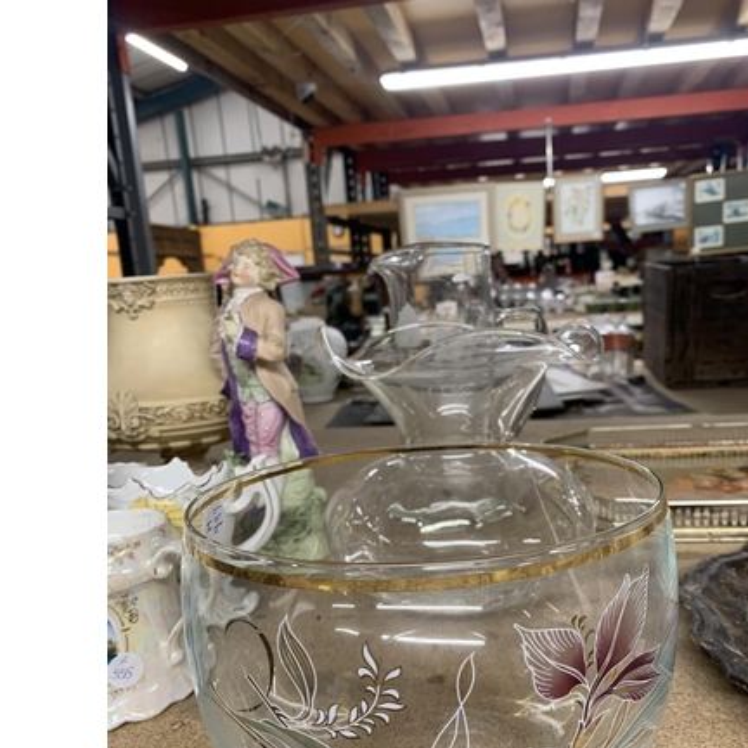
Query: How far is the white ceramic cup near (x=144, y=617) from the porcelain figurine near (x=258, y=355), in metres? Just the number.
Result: 0.241
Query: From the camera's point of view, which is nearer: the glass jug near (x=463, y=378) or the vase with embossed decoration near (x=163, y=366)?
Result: glass jug
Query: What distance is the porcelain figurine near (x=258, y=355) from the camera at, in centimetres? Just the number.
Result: 79.2
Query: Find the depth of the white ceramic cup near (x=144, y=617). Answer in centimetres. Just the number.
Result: 61.6
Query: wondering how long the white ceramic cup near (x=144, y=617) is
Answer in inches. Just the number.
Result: 4.7
